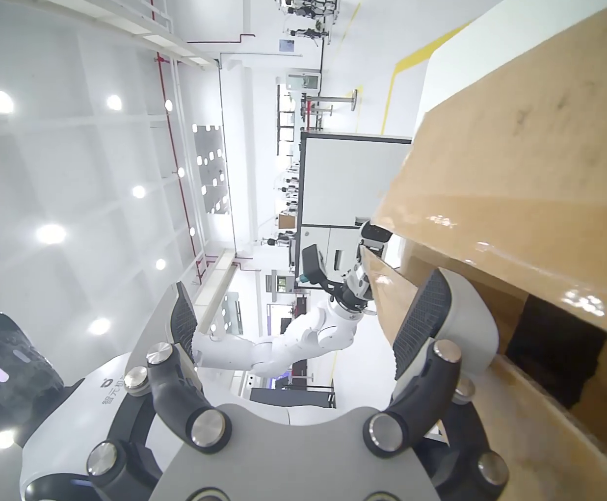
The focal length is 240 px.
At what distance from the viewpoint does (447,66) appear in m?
0.491

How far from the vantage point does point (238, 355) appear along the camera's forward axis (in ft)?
2.120

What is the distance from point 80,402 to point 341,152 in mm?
969

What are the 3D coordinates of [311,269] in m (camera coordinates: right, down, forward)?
(0.012, 0.039, 0.396)

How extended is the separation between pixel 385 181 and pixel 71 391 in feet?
3.569

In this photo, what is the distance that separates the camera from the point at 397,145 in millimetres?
913

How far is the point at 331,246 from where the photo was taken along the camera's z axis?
1099 millimetres

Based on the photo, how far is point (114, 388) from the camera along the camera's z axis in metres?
0.369

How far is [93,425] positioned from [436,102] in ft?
2.905

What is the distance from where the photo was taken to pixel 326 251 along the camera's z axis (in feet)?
3.644

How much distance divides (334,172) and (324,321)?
636 millimetres

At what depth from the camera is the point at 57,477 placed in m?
0.281

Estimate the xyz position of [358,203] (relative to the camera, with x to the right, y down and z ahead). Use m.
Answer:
(0.229, -0.180, 1.007)

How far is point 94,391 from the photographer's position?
0.371 meters

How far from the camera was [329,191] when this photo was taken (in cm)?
97.6

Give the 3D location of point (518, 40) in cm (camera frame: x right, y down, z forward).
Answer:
(30.2, -29.5, 30.7)
